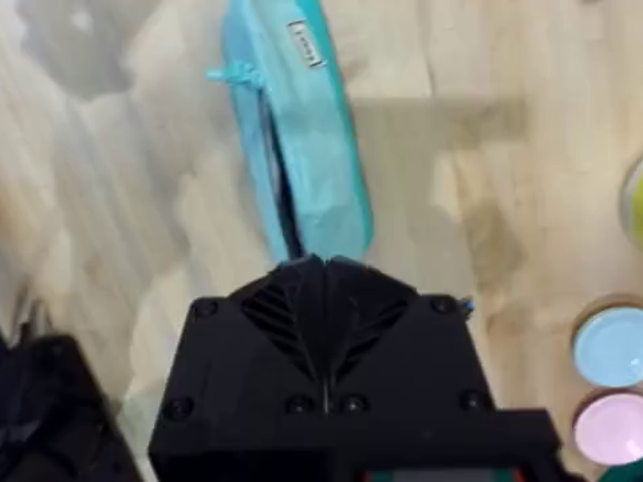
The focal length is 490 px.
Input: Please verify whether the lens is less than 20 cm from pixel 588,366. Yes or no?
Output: No.
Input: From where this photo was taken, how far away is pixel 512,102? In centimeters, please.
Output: About 38.8 cm from the camera.
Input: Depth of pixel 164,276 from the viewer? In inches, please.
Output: 17.7 in, roughly.
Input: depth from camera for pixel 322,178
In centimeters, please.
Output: About 33.5 cm.
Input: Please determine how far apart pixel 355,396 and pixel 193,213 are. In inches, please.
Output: 13.2 in
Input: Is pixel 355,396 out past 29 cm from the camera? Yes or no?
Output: No.
